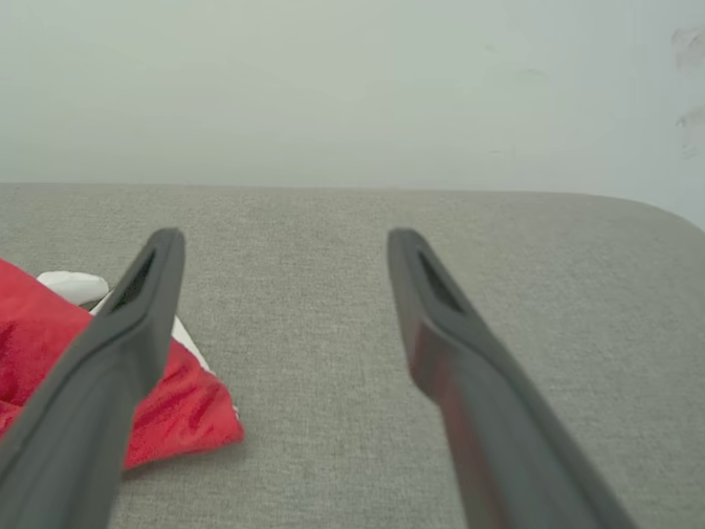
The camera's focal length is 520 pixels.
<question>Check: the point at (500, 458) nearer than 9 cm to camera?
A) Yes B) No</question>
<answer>A</answer>
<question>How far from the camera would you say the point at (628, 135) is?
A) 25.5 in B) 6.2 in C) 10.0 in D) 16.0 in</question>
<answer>A</answer>
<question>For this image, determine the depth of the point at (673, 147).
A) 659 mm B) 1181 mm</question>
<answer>A</answer>
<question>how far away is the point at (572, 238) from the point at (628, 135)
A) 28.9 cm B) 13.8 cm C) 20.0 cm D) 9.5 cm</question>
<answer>A</answer>
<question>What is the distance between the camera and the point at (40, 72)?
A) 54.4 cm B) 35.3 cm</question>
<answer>A</answer>
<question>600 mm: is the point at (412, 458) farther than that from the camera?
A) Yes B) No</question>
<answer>B</answer>
